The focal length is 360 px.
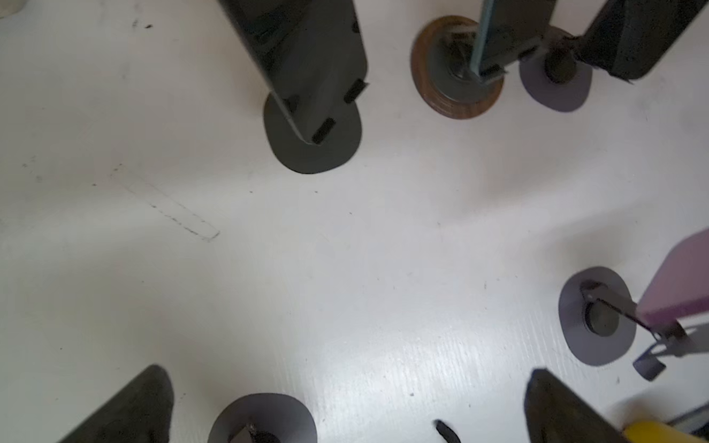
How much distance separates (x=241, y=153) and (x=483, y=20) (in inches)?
7.84

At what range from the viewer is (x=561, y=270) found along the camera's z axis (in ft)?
1.110

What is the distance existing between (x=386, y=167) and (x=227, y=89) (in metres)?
0.147

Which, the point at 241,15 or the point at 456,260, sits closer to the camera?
the point at 241,15

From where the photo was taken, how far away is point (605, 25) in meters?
0.267

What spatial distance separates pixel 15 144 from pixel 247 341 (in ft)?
0.714

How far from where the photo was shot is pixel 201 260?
277 mm

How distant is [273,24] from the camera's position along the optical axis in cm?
16.3

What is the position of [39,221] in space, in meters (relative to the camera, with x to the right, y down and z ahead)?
(-0.228, -0.001, 0.256)

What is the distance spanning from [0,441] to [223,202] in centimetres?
20.4

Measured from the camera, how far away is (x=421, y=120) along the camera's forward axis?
0.317m

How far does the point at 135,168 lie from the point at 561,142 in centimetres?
37.8

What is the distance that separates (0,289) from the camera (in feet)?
0.821

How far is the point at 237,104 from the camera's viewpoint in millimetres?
286

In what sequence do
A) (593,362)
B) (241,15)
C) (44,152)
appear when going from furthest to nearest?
(593,362) > (44,152) > (241,15)

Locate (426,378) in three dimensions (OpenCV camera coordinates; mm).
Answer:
(59, 119, 309)

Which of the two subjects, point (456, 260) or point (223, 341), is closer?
point (223, 341)

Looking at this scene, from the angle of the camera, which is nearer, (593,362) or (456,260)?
(456,260)

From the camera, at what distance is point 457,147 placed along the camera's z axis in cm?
32.3

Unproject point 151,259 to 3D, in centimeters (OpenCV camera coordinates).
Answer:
(-15.3, 2.5, 27.0)

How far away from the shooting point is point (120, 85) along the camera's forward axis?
268mm

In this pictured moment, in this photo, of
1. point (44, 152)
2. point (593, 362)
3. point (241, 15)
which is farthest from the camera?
point (593, 362)

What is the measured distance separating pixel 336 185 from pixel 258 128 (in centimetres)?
7.9
